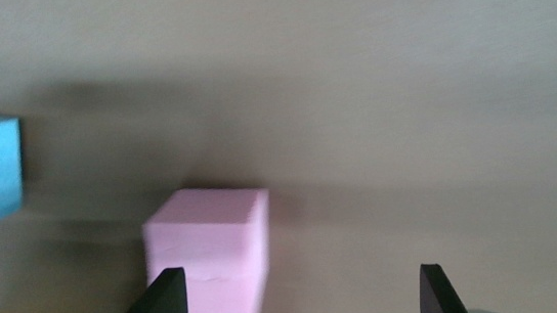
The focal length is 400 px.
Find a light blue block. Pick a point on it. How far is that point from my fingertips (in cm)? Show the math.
Where the fingertips would meet: at (303, 272), depth ≈ 16.4 cm
Light blue block: at (10, 131), depth ≈ 26.0 cm
Ahead = object depth − fingertip depth = 26.0 − 16.4 = 9.6 cm
Right of the fingertips ≈ -20.0 cm
Down from the fingertips ≈ -5.8 cm
Straight-line distance = √(ahead² + right² + down²) = √(9.6² + (-20.0)² + (-5.8)²) = 22.9 cm
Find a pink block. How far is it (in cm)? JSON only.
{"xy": [210, 233], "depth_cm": 22.0}
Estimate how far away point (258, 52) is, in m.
0.26
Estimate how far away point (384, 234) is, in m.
0.29
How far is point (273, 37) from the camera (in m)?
0.26
